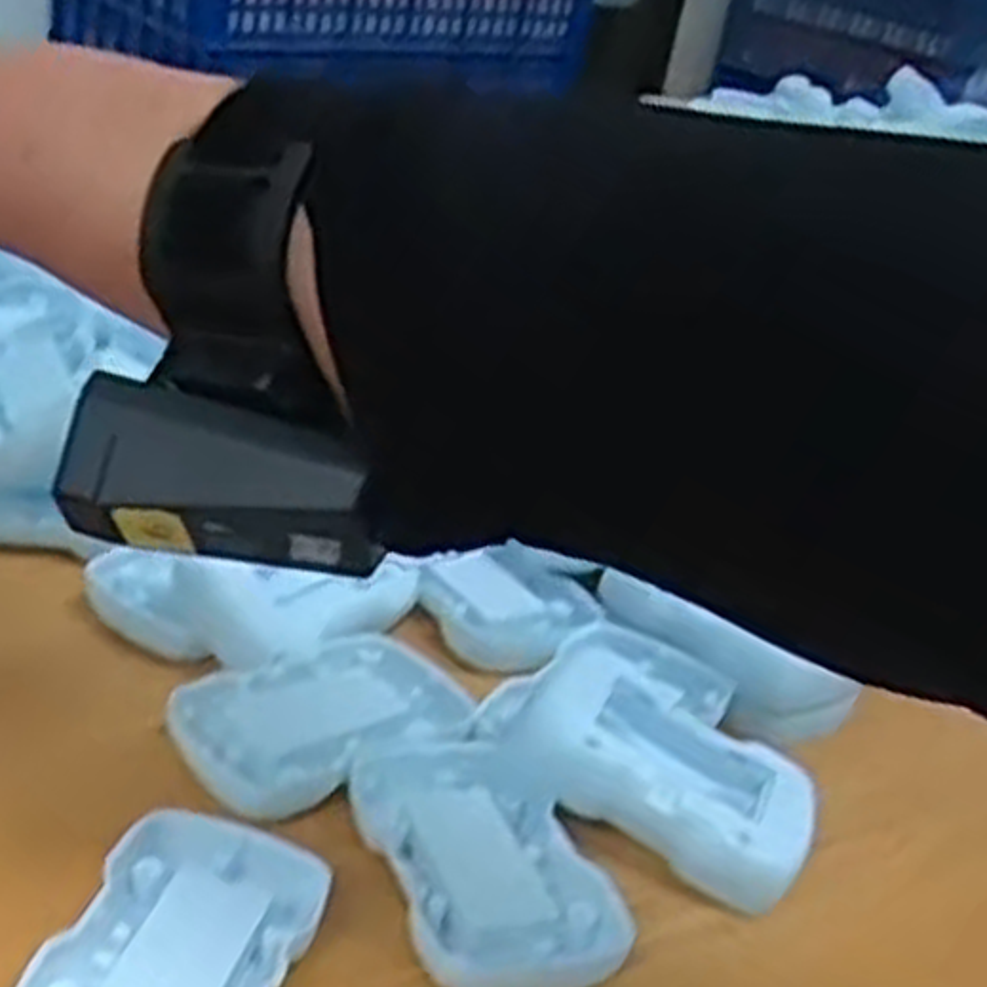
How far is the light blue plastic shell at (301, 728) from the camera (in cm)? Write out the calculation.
Edges: (189, 770), (441, 670)
True span ≈ 8.2 cm
Span in the image = √((441 - 189)² + (770 - 670)²) = 271 px
Focal length ≈ 1470 px
Distance = focal length · true span / span in the image = 1470 · 8.2 / 271 = 44.5 cm
